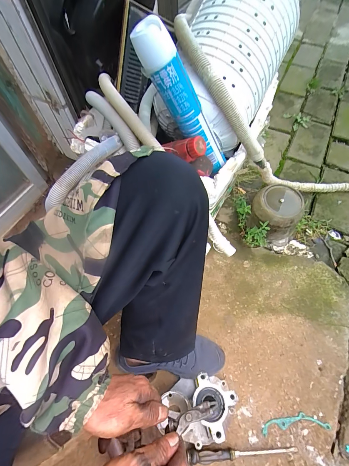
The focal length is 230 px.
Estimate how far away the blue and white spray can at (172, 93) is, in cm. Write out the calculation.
Opposite edges: (144, 18), (212, 172)
True size: about 33.6 cm
Size in pixels = sqrt((212 - 144)^2 + (172 - 18)^2) = 168 px
Distance from the camera = focal length * true size / size in pixels = 230 * 33.6 / 168 = 46.0 cm
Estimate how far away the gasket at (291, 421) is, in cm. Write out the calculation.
Opposite edges: (261, 431), (329, 424)
True size: about 15.3 cm
Size in pixels = sqrt((329 - 261)^2 + (431 - 424)^2) = 68 px
Distance from the camera = focal length * true size / size in pixels = 230 * 15.3 / 68 = 51.8 cm
